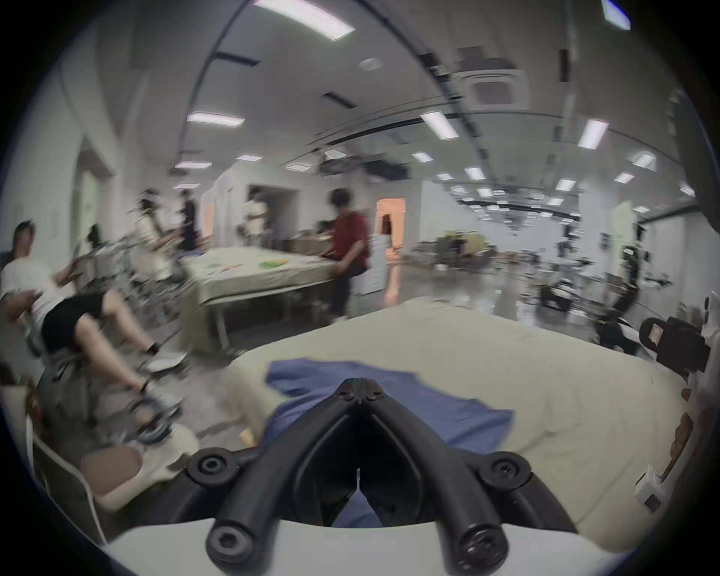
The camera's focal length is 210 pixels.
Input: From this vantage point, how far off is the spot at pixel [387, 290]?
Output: 3.39 meters from the camera.
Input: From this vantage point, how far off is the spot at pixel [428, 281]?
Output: 4.49 meters from the camera.
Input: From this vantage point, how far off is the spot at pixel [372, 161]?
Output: 6.20 meters from the camera.
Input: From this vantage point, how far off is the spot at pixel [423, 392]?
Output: 0.44 meters from the camera.
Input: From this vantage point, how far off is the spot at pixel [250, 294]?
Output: 1.21 meters from the camera.
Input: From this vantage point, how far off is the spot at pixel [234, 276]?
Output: 1.12 meters from the camera.
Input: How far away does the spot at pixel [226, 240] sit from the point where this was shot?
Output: 5.74 meters.
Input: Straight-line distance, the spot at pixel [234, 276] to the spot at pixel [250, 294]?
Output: I'd say 0.15 meters.
